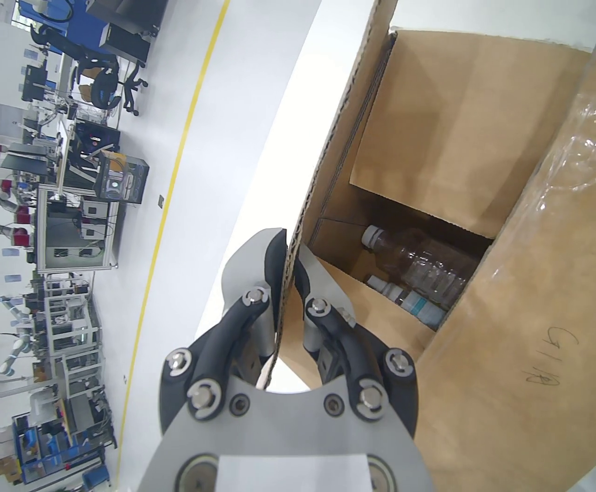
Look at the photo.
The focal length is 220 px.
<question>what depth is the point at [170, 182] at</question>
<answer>The depth is 82.3 in.</answer>
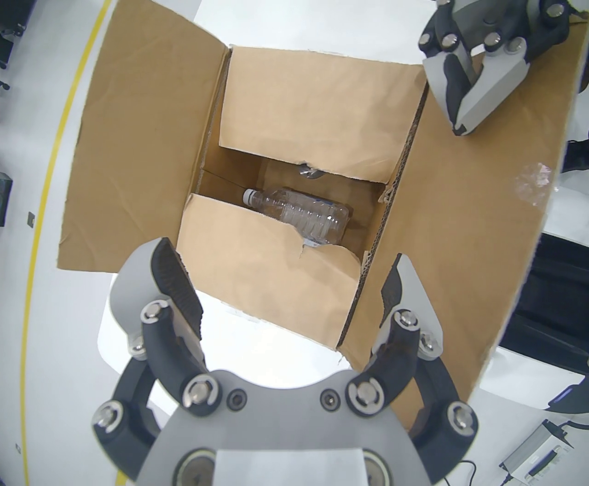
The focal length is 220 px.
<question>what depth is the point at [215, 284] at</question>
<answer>The depth is 12.1 in.</answer>
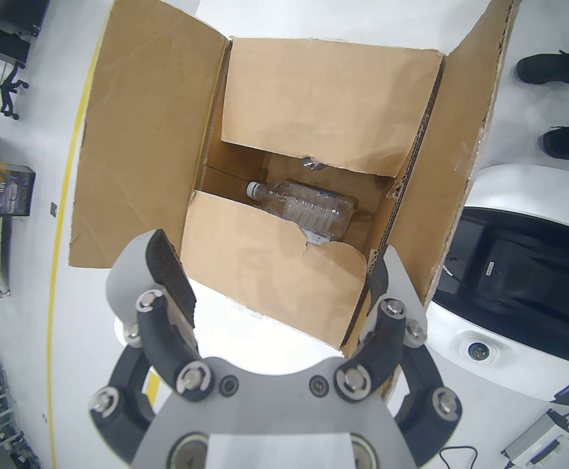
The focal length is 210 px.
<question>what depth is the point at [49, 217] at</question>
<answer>The depth is 71.5 in.</answer>
